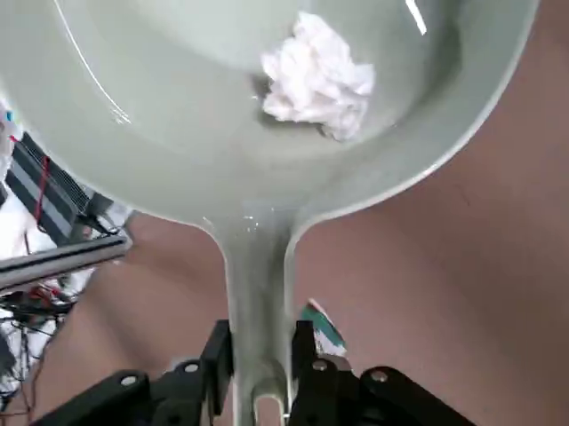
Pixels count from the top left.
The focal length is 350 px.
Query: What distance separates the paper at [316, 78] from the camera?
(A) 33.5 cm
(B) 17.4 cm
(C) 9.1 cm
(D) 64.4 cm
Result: (B) 17.4 cm
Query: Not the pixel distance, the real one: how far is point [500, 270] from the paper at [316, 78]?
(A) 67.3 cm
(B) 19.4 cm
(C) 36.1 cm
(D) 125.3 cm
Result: (C) 36.1 cm
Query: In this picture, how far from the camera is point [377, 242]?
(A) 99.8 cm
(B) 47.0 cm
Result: (B) 47.0 cm
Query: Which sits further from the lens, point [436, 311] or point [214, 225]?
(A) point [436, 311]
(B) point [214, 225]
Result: (A) point [436, 311]
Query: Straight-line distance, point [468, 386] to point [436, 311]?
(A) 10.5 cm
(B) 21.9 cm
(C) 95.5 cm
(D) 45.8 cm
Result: (A) 10.5 cm
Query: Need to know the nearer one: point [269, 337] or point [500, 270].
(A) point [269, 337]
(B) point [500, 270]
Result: (A) point [269, 337]
